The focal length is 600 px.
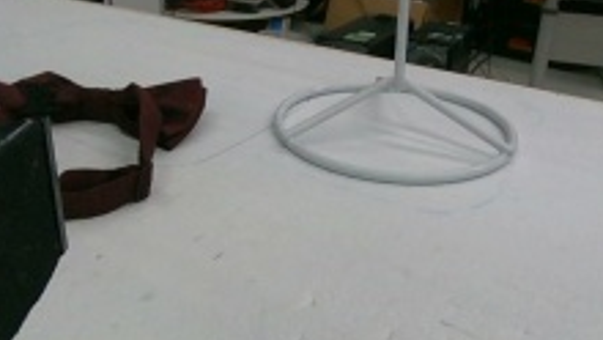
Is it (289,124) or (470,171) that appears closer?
(470,171)

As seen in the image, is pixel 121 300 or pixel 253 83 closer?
pixel 121 300

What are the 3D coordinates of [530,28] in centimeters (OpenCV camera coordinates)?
(103.9, -64.4, 269.2)

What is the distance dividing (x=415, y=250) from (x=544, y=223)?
6.3cm

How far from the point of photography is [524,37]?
271.6cm

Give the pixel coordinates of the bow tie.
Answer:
(80, 116)

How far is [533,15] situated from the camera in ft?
8.737

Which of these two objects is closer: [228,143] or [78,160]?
[78,160]

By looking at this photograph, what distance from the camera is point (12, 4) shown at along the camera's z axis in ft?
2.020

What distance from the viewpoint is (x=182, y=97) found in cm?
32.7

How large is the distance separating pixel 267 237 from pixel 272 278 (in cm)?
2.7

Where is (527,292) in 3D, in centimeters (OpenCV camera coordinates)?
(7.9, 4.2, 21.5)

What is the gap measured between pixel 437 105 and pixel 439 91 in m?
0.055

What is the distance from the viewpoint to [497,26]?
2740 mm

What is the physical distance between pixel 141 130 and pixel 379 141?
0.128m

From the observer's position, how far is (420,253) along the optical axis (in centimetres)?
23.4

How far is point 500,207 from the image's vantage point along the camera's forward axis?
0.268 metres

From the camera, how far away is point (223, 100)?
0.376 metres
